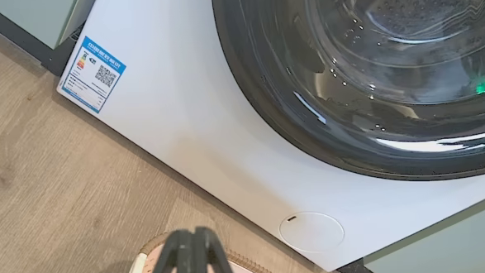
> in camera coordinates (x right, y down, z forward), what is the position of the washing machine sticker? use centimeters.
(-15.7, -17.2, 59.8)
